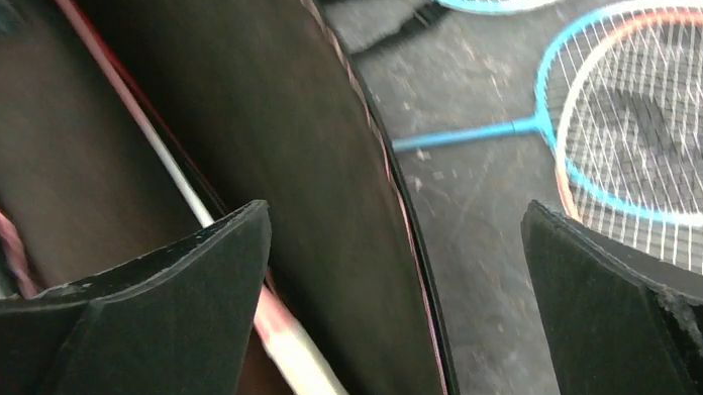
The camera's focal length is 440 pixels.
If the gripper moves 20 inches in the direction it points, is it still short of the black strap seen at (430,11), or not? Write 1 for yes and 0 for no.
0
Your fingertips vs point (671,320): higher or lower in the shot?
higher
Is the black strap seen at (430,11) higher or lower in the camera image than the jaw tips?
higher
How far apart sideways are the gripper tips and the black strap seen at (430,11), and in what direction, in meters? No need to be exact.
right by 0.03 meters
